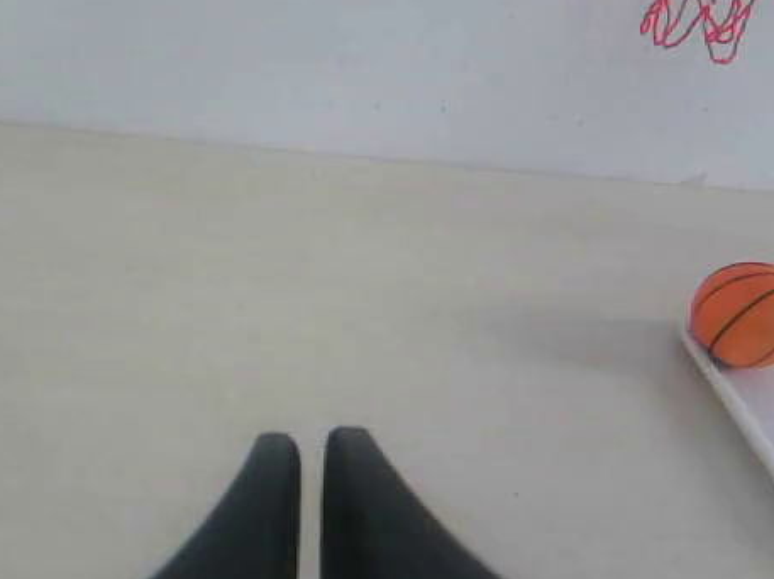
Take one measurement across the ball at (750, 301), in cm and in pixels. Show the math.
Physical span ≈ 5.8 cm
Edges: (750, 263), (750, 368)
Apparent span = 368 − 263 = 105 px
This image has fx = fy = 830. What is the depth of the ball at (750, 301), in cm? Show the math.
Depth = focal length × physical span ÷ apparent span = 830 × 5.8 ÷ 105 = 45.8 cm
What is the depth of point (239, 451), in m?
0.384
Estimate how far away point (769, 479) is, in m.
0.405
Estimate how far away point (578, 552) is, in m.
0.354
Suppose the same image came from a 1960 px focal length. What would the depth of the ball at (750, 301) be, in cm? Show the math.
Depth = focal length × physical span ÷ apparent span = 1960 × 5.8 ÷ 105 = 108.3 cm
